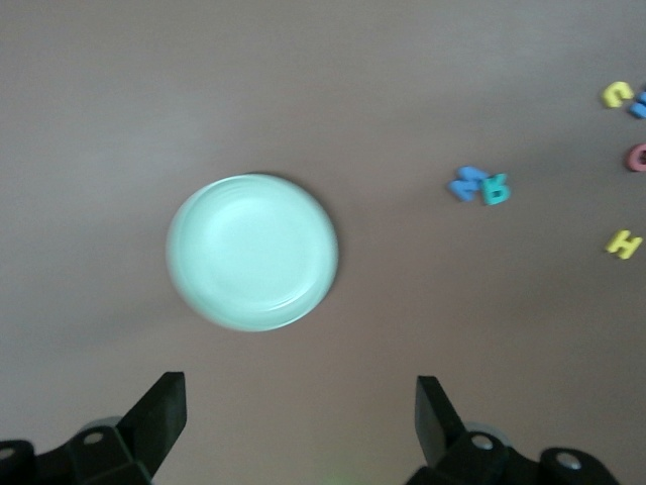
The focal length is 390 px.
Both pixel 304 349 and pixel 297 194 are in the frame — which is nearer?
pixel 297 194

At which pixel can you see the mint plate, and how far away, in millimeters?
(252,250), 500 millimeters

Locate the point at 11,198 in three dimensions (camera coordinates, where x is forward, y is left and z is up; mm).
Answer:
(481, 390, 60)

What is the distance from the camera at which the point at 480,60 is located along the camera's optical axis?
1.453 ft

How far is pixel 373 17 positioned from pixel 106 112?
32.5cm

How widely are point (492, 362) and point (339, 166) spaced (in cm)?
35.1

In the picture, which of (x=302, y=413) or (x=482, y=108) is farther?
(x=302, y=413)

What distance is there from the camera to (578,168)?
0.479 m

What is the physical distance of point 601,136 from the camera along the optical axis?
18.47 inches

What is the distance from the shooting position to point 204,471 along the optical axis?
0.606 m

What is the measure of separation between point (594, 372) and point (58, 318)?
0.759m

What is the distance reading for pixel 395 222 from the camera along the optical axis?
19.53 inches

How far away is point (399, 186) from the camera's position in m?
0.483

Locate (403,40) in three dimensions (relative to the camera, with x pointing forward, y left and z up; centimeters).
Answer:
(43.6, -8.6, 23.1)

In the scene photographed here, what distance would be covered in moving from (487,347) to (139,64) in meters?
0.569

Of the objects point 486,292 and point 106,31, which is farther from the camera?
point 486,292

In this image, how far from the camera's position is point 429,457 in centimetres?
12.8

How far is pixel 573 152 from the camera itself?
0.474m
